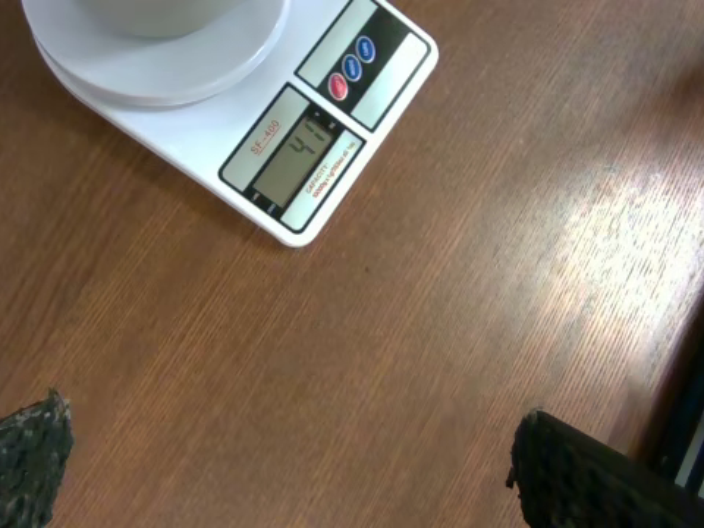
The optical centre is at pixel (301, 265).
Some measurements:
Operator: Tell me the x, y and z of the display as seen from the camera, in centimetres, with x right, y down, z forward.
Robot: (0.1, -6.2, 26.4)
